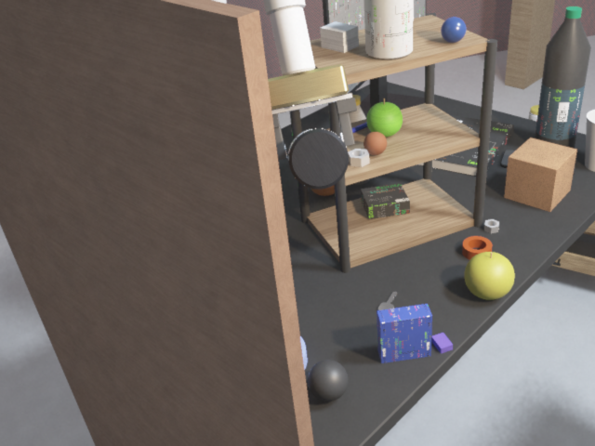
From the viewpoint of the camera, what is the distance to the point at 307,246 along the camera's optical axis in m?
1.21

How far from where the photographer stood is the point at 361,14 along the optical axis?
1.39m

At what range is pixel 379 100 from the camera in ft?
5.31

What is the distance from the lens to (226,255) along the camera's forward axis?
0.61 metres

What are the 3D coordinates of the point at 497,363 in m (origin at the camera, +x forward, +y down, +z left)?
(2.124, 0.474, -0.674)

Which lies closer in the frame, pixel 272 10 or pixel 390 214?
pixel 272 10

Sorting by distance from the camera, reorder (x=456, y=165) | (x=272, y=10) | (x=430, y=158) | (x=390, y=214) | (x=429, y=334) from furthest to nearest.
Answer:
(x=456, y=165), (x=390, y=214), (x=430, y=158), (x=429, y=334), (x=272, y=10)

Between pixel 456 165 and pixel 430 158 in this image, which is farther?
pixel 456 165

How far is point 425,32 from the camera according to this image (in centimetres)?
107.3

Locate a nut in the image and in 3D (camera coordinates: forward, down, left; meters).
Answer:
[358, 157], at (1.053, -0.108, -0.101)

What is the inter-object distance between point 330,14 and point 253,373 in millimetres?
814

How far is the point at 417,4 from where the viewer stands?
170.1cm

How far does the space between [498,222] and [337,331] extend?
1.317ft

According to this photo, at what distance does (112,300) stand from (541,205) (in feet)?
2.66

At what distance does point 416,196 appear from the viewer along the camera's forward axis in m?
1.29

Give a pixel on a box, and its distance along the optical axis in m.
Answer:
[539, 174], 1.199 m

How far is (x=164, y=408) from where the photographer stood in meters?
1.01

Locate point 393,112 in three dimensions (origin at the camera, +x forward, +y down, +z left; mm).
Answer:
(1107, -192, -167)

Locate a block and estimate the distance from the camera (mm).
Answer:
[442, 343], 951 mm

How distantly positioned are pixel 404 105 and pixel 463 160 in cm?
34.9
